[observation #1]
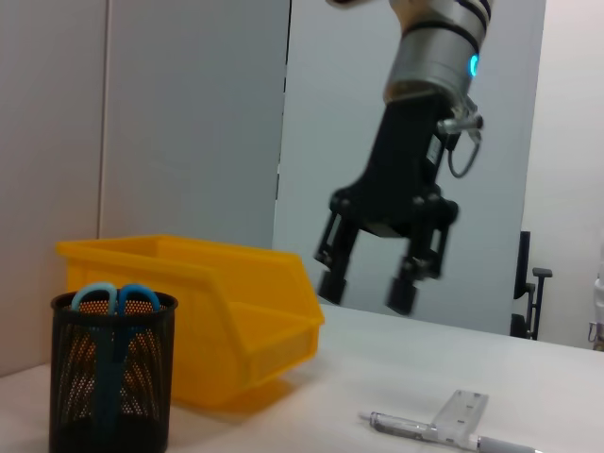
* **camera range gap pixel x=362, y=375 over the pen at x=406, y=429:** 5.5 in
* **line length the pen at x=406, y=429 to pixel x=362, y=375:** 5.6 in
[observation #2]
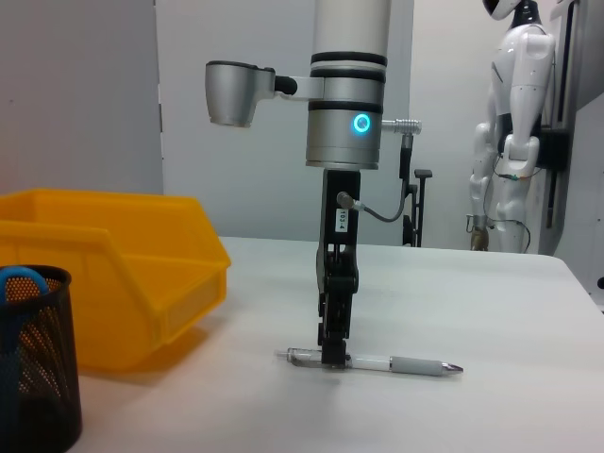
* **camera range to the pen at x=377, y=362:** 18.1 in
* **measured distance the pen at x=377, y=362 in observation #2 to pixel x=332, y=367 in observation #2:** 1.5 in
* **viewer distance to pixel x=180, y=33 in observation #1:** 27.7 in
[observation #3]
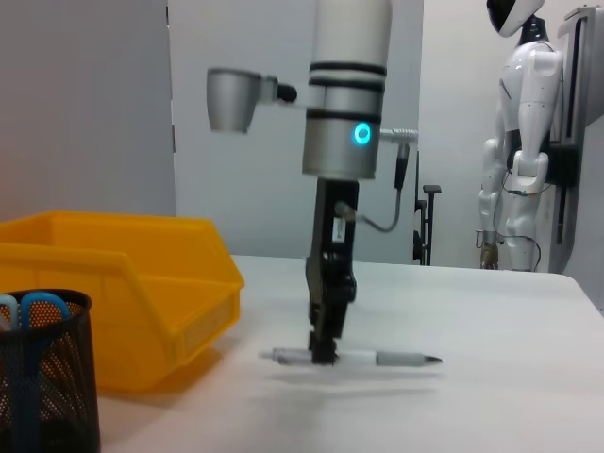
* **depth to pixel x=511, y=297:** 27.4 in
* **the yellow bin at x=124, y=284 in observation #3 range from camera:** 17.1 in
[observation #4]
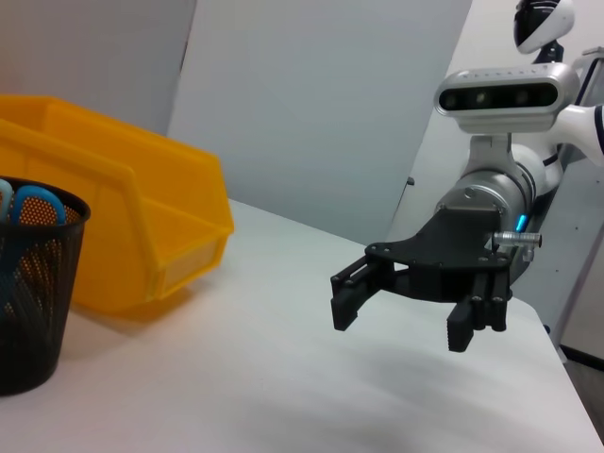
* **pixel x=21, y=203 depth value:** 12.8 in
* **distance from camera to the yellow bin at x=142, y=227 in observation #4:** 15.9 in
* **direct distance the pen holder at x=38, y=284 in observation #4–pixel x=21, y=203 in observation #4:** 1.8 in
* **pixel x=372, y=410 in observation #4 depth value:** 16.7 in
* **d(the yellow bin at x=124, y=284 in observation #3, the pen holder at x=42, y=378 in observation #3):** 4.1 in
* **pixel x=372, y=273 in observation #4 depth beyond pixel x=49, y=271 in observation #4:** 2.3 in
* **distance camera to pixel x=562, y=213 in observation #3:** 76.3 in
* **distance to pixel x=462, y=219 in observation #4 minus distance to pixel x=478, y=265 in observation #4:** 2.2 in
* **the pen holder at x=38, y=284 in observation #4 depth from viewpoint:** 12.6 in
